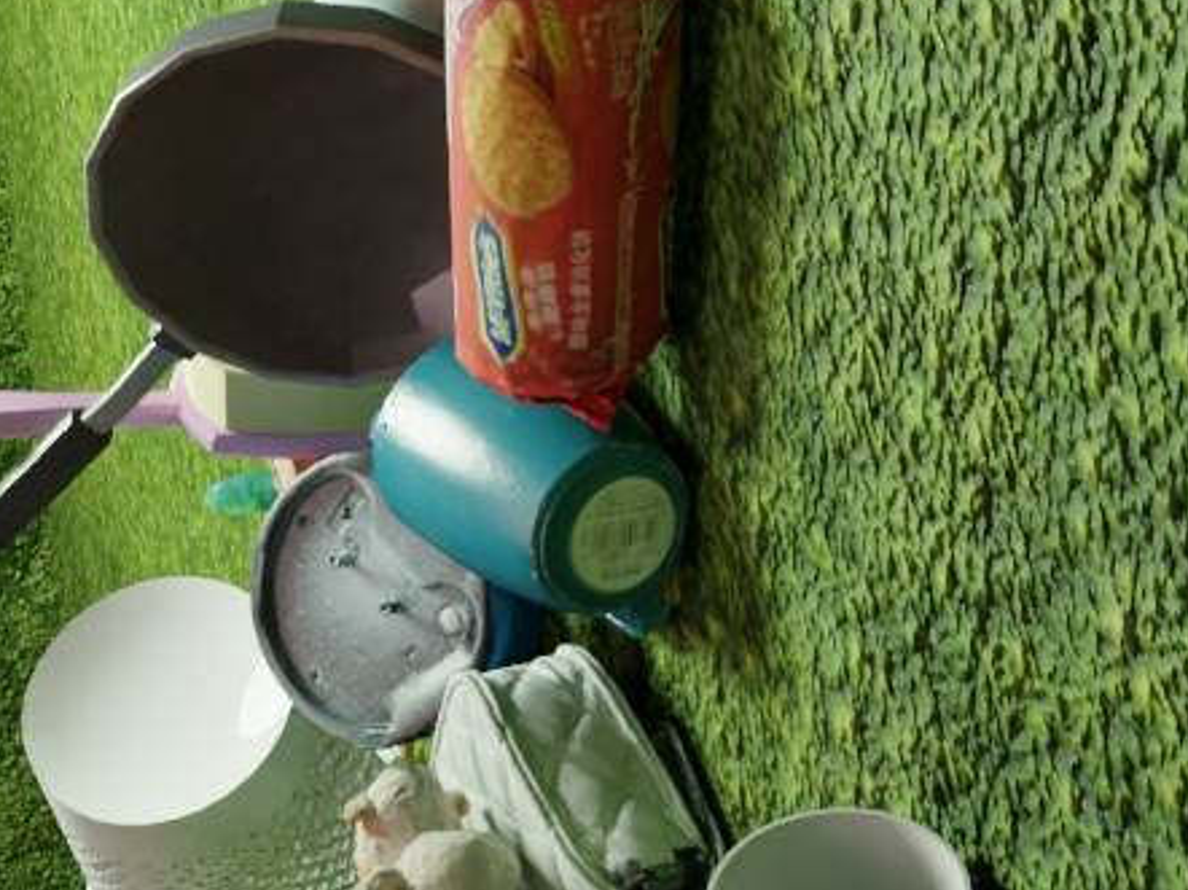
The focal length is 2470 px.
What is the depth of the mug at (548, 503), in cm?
87.8
